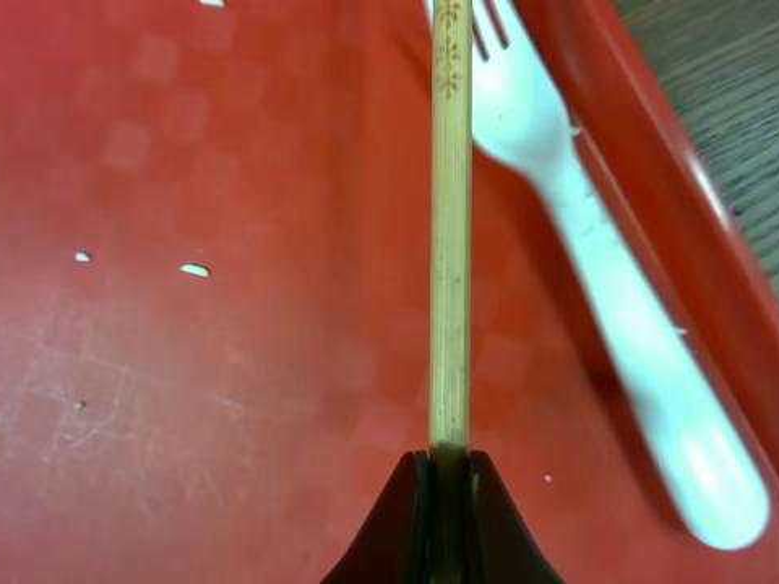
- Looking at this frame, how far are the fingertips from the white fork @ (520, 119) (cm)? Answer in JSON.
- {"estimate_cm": 8.8}
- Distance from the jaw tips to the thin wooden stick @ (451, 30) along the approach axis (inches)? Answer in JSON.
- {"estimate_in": 1.2}
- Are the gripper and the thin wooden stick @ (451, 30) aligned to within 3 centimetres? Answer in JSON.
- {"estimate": false}
